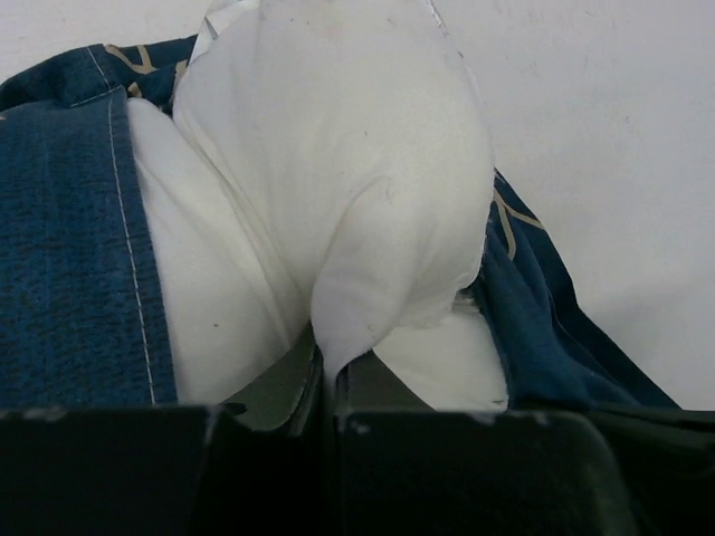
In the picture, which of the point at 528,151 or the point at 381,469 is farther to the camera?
the point at 528,151

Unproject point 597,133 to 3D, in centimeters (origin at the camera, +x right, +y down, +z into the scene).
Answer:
(21.1, -12.2, 38.0)

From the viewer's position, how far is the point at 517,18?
1.210 ft

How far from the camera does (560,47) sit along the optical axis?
37.9 centimetres

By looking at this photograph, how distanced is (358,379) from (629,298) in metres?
0.36

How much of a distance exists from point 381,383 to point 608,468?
5.8 centimetres

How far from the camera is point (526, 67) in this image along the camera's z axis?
1.200 ft

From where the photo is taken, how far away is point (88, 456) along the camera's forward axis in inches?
1.23

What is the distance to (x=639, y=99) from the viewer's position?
399mm

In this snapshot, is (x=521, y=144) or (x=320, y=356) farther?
(x=521, y=144)

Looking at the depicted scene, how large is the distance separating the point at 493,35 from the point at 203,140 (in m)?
0.30

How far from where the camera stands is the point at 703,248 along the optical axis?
40.1cm

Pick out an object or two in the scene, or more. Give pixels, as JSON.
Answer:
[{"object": "white pillow", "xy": [335, 201]}]

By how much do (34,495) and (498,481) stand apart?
0.03 m

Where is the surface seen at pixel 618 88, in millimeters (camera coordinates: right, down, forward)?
(239, -167, 394)

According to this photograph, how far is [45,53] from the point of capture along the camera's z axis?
0.27m

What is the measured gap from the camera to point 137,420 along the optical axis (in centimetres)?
3.3

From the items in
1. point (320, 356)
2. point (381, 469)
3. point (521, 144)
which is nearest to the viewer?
point (381, 469)
